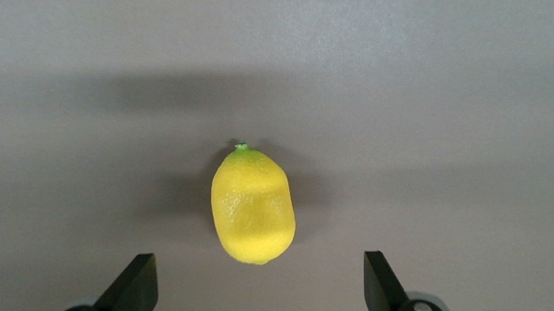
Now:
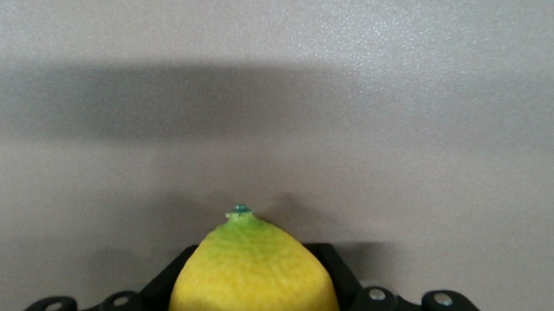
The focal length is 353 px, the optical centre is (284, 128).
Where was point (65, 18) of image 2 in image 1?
[151, 57]
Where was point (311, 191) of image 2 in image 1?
[276, 135]
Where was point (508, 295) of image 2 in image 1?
[381, 184]
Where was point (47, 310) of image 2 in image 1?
on the gripper
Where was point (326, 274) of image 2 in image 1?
[282, 170]
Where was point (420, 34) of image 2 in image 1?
[324, 55]
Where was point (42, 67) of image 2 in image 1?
[140, 82]
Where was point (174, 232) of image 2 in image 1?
[208, 160]
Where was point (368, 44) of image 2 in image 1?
[299, 61]
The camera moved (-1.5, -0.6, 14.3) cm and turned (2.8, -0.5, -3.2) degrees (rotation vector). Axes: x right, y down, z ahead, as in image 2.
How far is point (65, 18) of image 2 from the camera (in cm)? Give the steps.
Match in image 1: (151, 57)
Lens distortion: small
Corrected for the turn = (151, 57) rotated by (-2.8, 0.5, 3.2) degrees = (159, 68)
Disparity in x = 159 - 65 = 94 px
Pixels from centre = 159 - 284 = -125 px
Depth = (focal length × move right - pixels from centre × move ahead) / disparity = (353 × (-1.5) - (-125) × 14.3) / 94 = (-529.5 - (-1787.5)) / 94 = 1258 / 94 = 13.4 cm
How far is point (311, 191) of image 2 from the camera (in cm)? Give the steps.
Match in image 1: (276, 135)
Lens distortion: small
Corrected for the turn = (276, 135) rotated by (-2.8, 0.5, 3.2) degrees = (278, 152)
Disparity in y = 152 - 191 = -39 px
Pixels from centre = 152 - 128 = 24 px
Depth = (focal length × move down - pixels from centre × move ahead) / disparity = (353 × (-0.6) - 24 × 14.3) / (-39) = (-211.8 - 343.2) / (-39) = -555 / (-39) = 14.2 cm
